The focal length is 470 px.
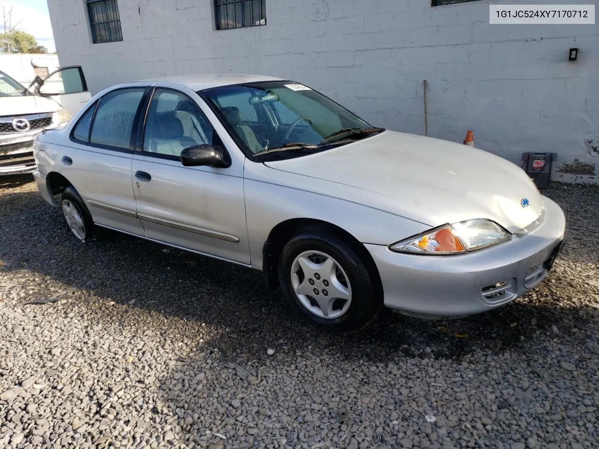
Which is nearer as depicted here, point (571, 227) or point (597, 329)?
point (597, 329)

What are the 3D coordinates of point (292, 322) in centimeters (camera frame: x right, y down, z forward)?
(-5, 68, 326)

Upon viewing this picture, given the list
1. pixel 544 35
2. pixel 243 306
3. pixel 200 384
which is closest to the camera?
pixel 200 384

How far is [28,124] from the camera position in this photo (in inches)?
280

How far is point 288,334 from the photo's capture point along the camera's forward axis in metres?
3.12

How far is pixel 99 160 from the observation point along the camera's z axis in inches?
159

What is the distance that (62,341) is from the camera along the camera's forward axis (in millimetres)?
3184

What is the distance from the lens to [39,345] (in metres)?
3.16

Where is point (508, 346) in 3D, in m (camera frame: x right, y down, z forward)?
(1.26, 0.73, 2.85)

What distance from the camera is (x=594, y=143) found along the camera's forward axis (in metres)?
5.98

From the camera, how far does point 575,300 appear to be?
10.7ft

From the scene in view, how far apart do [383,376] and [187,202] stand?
1.81m

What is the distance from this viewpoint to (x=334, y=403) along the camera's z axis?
2.50 metres

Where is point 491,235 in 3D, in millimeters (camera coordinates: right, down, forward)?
(1065, 59, 2635)

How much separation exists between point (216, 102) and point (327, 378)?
2103 mm

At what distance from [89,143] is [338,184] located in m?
2.58

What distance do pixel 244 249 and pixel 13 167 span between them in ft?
17.3

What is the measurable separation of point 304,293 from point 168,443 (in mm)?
1184

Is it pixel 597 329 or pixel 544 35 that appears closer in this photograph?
pixel 597 329

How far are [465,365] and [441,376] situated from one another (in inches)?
7.0

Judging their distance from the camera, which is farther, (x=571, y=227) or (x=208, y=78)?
(x=571, y=227)

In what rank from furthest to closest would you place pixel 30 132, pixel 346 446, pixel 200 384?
pixel 30 132, pixel 200 384, pixel 346 446

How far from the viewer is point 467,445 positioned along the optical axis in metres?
2.19
